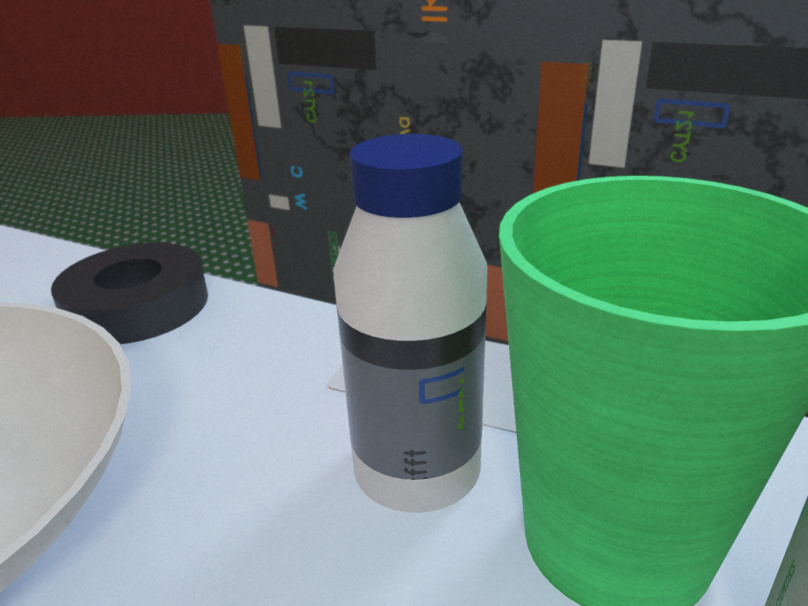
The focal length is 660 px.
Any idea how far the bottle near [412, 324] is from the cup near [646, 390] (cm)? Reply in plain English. 6.7 cm
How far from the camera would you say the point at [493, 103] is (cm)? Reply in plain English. It's 58.8 cm away.
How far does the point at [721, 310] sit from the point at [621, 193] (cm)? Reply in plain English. 4.3 cm
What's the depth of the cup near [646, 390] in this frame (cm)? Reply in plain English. The camera is 12.9 cm from the cup near [646, 390].
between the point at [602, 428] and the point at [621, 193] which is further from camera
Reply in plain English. It's the point at [621, 193].
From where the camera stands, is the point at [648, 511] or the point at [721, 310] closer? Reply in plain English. The point at [648, 511] is closer to the camera.
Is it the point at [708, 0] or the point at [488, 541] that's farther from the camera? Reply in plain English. The point at [708, 0], by depth.
